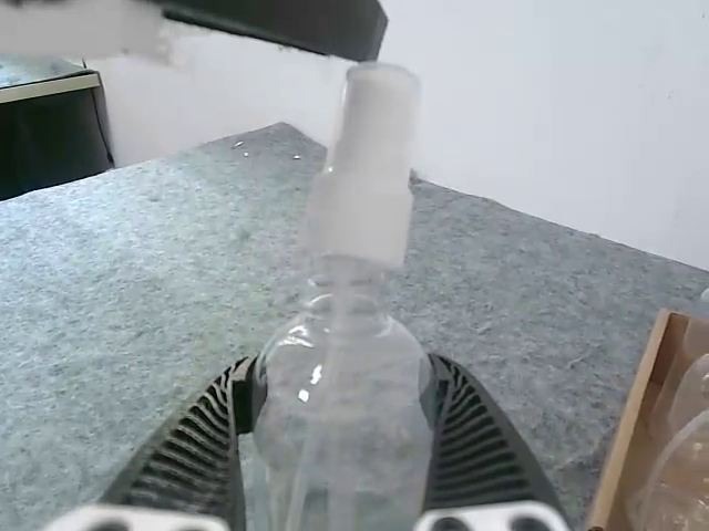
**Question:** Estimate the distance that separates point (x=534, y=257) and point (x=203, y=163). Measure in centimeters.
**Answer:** I'd say 42.4 centimeters.

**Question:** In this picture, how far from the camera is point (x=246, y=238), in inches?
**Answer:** It's roughly 18.9 inches from the lens.

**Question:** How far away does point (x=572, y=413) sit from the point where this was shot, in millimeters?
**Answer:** Estimated at 307 millimeters.

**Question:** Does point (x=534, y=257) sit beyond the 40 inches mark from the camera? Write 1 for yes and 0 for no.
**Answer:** 0

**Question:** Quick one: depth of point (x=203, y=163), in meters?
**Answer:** Close to 0.639 meters.

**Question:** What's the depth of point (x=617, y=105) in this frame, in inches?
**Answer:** That's 16.5 inches.

